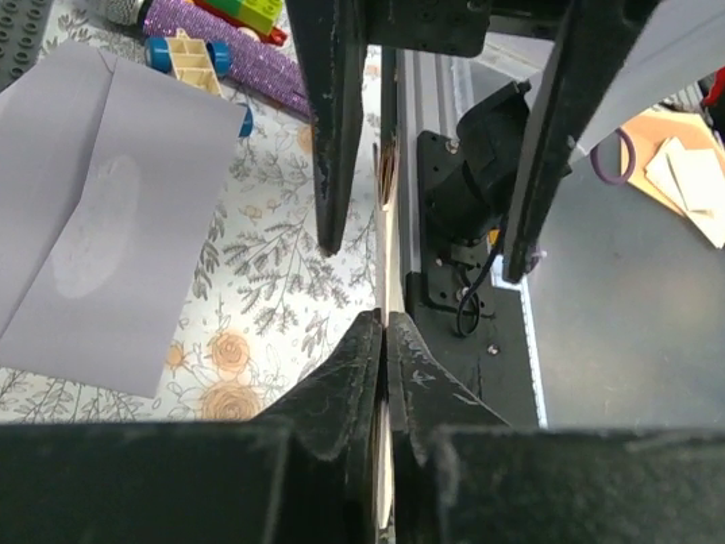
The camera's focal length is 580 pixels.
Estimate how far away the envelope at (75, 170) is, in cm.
38.5
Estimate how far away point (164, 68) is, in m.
0.450
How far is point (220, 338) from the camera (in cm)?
40.6
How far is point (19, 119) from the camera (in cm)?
37.2
